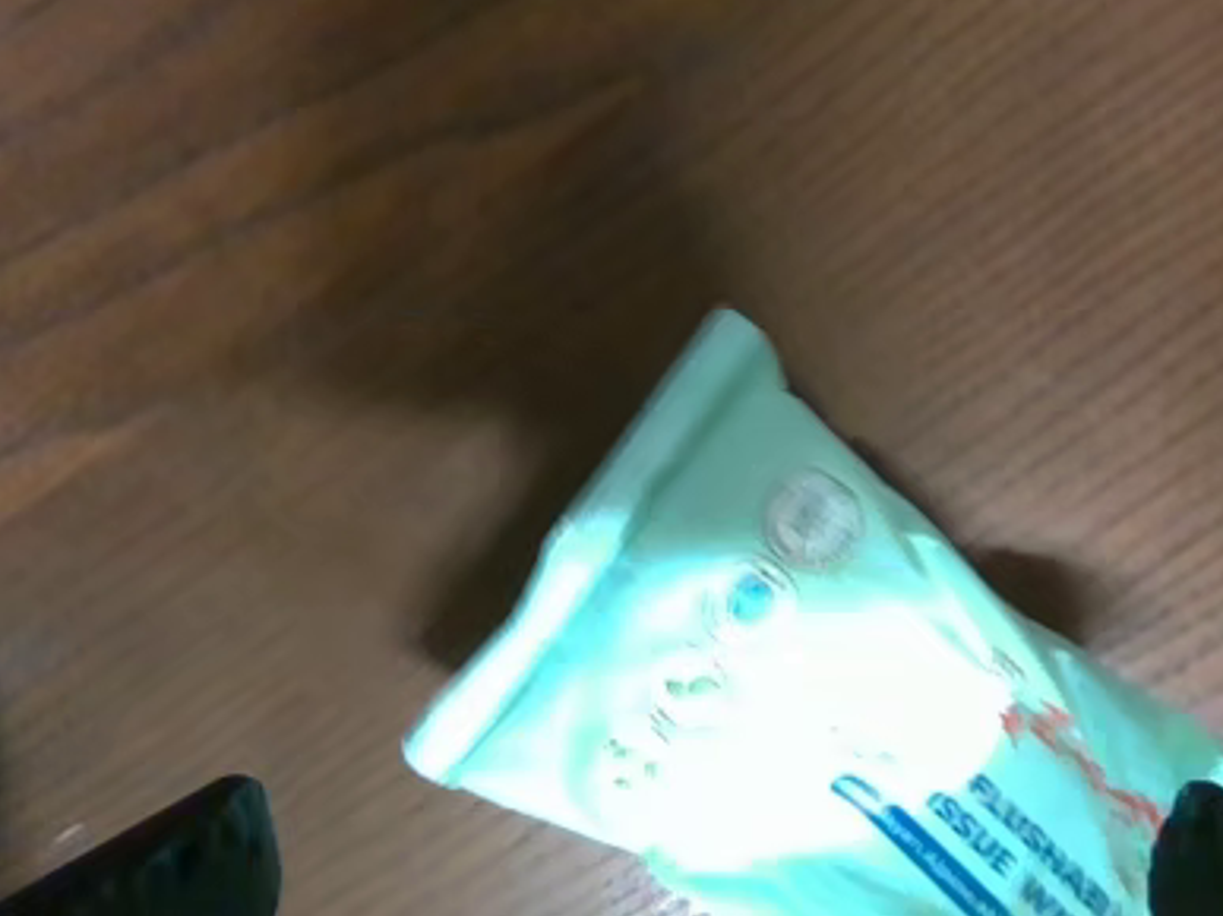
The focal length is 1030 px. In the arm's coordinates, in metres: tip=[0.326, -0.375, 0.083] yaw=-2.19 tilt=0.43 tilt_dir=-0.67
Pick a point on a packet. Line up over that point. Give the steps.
Packet: at (760, 696)
Where the gripper would land: (693, 681)
Gap right in the image ~ 0.010 m
Gap up in the image ~ -0.002 m
Image right, in the arm's axes = (cos(yaw), sin(yaw)) = (cos(-2.19), sin(-2.19)) = (-0.580, -0.814)
Image up, in the arm's axes = (-sin(yaw), cos(yaw)) = (0.814, -0.580)
Move = gap right * image right + gap up * image up = 0.010 * (-0.580, -0.814) + (-0.002) * (0.814, -0.580) = (-0.007, -0.007) m
New position = tip + move = (0.326, -0.375) + (-0.007, -0.007) = (0.319, -0.382) m
Length of the move = sqrt((-0.007)**2 + (-0.007)**2) = 0.010 m
Lined up to begin with (within 0.02 m)? 0.010 < 0.02, so yes
